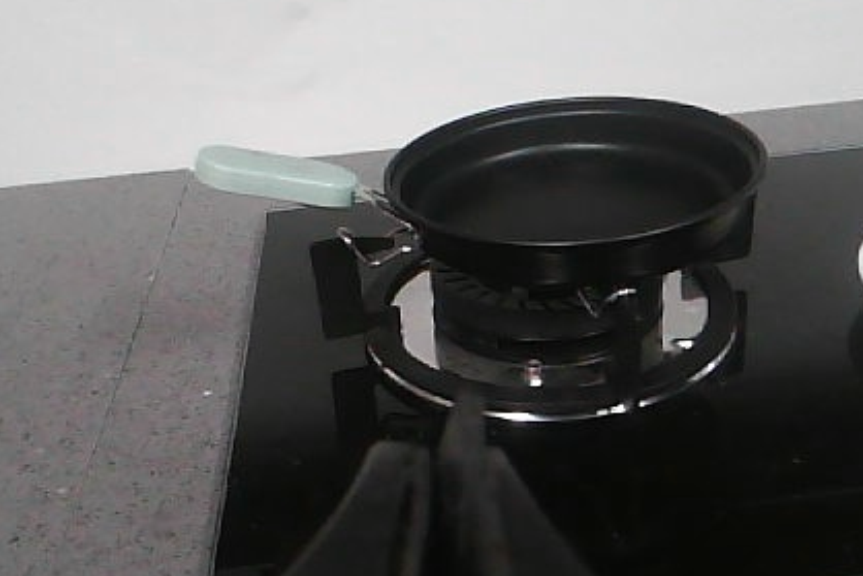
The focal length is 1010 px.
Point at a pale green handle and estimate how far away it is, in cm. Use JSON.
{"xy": [242, 172], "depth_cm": 39.6}
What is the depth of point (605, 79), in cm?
73.4
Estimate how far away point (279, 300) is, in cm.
54.2
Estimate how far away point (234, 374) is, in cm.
48.5
